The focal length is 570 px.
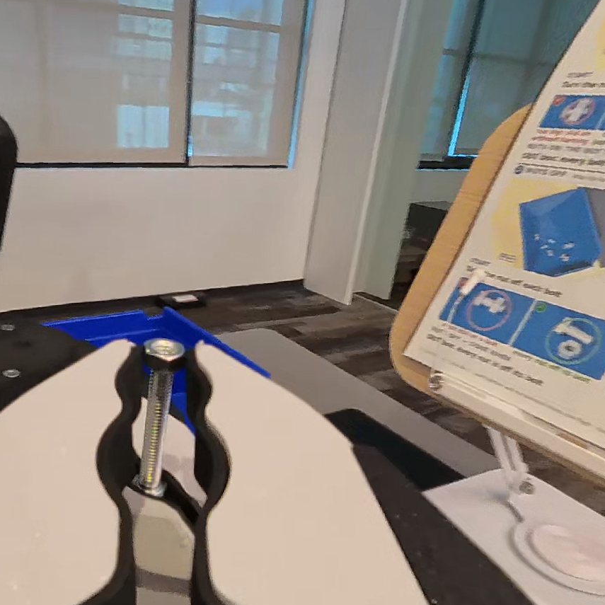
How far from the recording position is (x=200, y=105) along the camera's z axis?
10.748ft

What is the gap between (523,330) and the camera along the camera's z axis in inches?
18.14

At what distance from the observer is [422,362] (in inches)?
19.71

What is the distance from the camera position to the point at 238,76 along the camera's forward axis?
3387 mm

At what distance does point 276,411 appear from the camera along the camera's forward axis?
102 millimetres

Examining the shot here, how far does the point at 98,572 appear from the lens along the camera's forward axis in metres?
0.063
